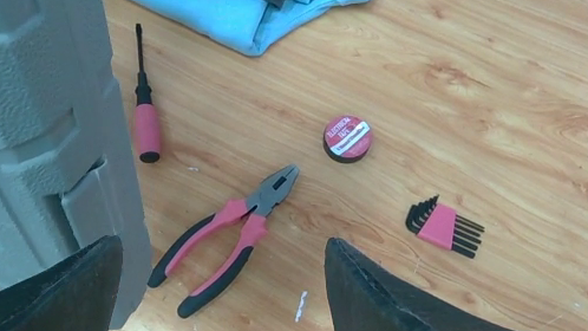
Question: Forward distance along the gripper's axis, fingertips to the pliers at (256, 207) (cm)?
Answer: 16.5

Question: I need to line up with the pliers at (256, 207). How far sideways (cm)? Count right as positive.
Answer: 2.0

